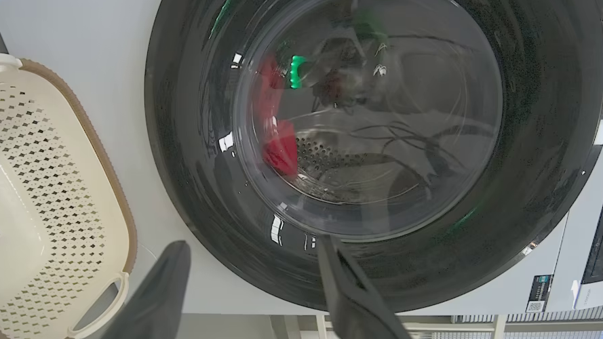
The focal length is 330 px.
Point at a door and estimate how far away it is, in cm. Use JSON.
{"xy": [542, 156], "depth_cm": 30.5}
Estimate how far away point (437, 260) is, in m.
0.38
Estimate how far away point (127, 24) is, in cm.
35.9
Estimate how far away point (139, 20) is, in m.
0.35
